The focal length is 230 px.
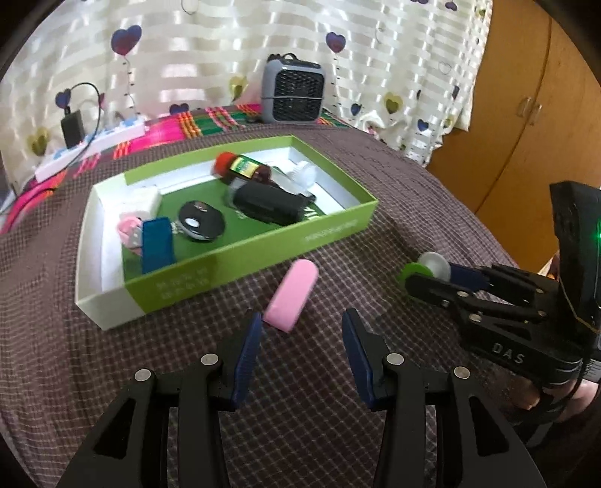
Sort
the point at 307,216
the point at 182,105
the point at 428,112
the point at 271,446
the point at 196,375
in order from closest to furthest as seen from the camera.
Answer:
the point at 196,375
the point at 271,446
the point at 307,216
the point at 182,105
the point at 428,112

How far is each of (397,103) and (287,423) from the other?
81.7cm

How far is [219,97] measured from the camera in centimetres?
41.8

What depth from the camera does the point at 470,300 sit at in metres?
0.11

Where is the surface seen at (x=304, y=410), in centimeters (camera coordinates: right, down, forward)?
(0.3, 8.9, 11.2)

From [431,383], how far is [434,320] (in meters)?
0.12

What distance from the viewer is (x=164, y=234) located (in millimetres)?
137

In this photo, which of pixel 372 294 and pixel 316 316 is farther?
pixel 372 294

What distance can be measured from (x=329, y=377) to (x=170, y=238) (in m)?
0.14

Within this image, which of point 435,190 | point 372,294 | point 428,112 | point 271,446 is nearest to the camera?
point 271,446

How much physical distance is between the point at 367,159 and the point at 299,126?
0.464ft

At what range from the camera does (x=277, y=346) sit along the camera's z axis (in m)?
0.14

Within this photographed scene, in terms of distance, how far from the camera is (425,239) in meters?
0.23

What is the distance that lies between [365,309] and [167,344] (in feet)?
0.46

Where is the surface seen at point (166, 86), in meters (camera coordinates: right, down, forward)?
(-0.279, -0.352, 0.326)

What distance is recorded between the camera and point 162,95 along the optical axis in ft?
1.11

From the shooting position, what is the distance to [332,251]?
19.4 cm

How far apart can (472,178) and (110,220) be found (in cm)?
110.3

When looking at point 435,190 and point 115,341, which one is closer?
point 115,341

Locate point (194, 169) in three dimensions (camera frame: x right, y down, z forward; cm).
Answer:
(-11.3, -9.2, 21.9)

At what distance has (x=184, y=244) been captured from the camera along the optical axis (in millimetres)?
169

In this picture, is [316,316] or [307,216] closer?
[316,316]

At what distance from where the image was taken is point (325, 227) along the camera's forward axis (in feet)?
0.57
